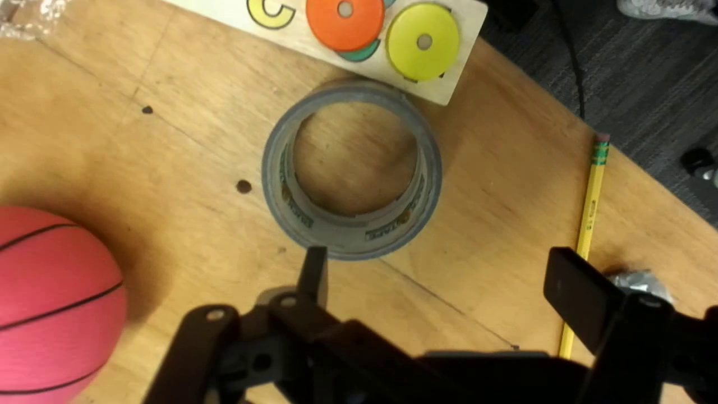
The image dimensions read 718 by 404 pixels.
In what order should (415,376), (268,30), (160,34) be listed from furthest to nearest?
1. (160,34)
2. (268,30)
3. (415,376)

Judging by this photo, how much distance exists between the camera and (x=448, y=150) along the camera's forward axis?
9.69 inches

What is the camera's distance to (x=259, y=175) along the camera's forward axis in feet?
0.838

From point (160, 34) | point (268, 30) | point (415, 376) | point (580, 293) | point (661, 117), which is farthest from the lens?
point (661, 117)

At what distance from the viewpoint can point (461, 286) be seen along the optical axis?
280 millimetres

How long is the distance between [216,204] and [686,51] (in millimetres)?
1241

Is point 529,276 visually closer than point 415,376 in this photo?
No

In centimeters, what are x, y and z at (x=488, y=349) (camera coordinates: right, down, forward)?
(9.3, 10.6, 29.9)

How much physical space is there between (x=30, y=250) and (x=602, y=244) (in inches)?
12.91

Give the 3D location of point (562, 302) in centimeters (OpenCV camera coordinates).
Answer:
(7.3, 3.5, 14.9)

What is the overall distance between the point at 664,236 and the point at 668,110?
3.442 ft

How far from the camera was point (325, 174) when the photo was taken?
254 mm

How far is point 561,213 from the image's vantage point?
0.259 meters

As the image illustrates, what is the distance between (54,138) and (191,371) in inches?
9.20

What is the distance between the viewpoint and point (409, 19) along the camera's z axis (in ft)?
0.653

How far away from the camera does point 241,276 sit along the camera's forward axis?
11.11 inches

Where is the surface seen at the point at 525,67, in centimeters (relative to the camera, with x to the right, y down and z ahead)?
(41.9, -34.9, 105.0)

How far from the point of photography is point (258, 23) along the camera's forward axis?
0.668 ft

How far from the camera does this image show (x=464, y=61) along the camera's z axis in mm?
216

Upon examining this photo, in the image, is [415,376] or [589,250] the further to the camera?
[589,250]

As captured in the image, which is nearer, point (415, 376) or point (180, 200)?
point (415, 376)

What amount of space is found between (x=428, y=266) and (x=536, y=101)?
0.121 m

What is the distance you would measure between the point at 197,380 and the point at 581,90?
1200 mm
